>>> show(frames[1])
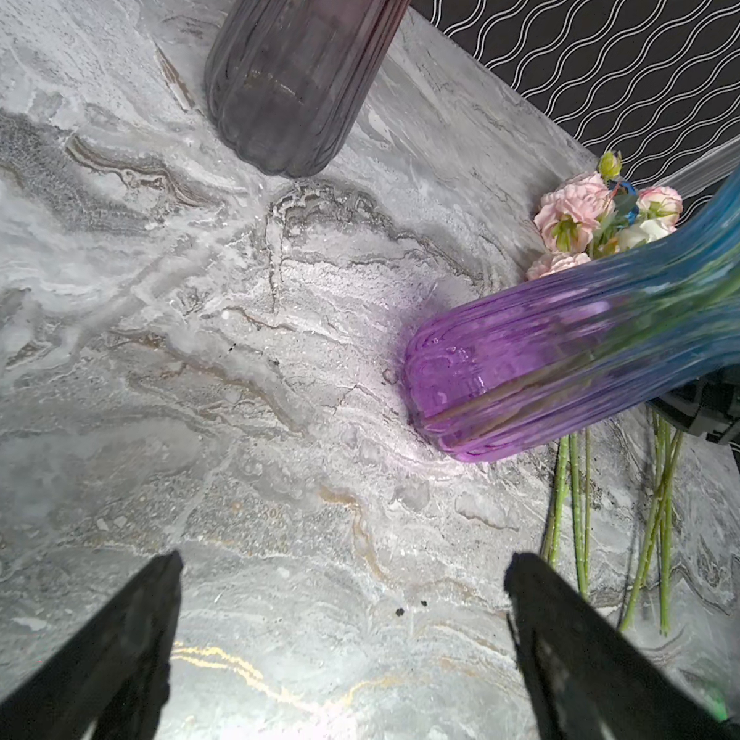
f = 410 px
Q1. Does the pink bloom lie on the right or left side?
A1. right

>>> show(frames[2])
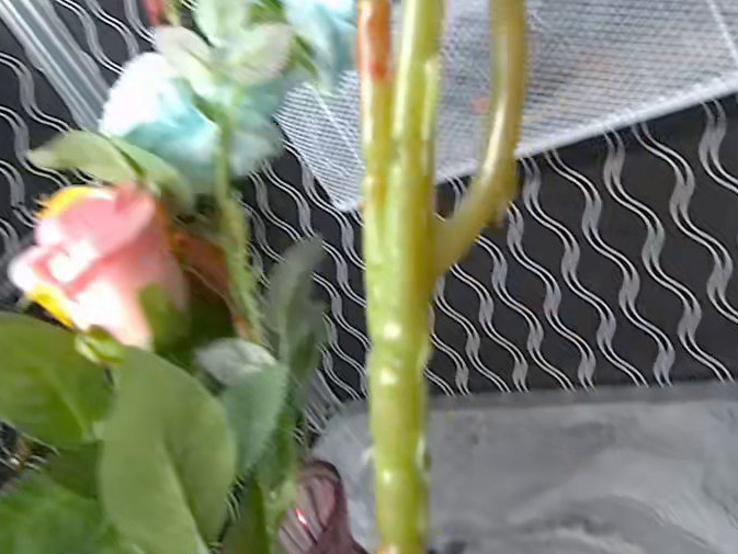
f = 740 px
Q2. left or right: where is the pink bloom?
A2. left

